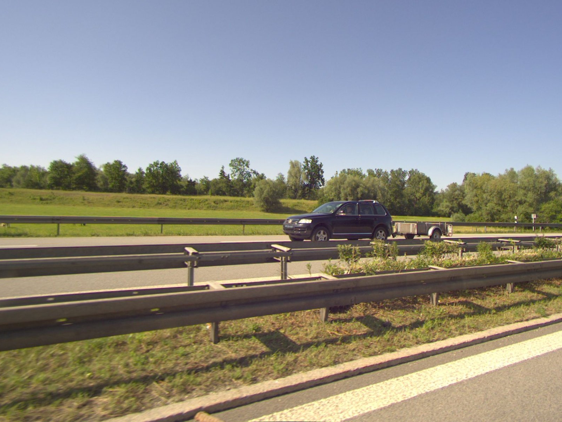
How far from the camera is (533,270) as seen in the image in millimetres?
5735

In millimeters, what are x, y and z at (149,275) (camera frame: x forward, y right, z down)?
(6186, -2324, 1091)

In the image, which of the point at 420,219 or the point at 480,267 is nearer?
the point at 480,267

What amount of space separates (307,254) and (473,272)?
251 centimetres

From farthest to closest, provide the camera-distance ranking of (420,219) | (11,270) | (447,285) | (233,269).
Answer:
(420,219), (233,269), (447,285), (11,270)

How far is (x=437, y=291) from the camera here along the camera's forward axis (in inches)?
214

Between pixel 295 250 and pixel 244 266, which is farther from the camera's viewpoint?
pixel 244 266

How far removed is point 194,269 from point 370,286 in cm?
383

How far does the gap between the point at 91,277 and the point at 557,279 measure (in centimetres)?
877

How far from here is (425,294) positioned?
17.4ft

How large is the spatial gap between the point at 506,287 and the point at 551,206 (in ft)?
304

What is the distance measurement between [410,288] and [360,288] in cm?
80

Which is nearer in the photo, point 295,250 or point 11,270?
point 11,270

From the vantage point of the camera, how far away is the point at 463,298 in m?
5.33

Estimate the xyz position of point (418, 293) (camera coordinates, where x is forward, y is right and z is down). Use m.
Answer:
(5.29, 2.14, 1.23)

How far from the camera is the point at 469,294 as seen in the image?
18.3ft

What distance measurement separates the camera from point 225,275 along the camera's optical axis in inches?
244

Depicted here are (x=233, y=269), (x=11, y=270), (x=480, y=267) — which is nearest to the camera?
(x=11, y=270)

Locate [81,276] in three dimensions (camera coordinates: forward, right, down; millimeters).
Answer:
(5903, -3341, 1060)

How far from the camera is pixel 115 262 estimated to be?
4.07 m

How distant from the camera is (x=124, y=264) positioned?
4426 mm

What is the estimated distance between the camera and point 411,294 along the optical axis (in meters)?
5.26

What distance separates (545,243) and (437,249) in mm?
3716
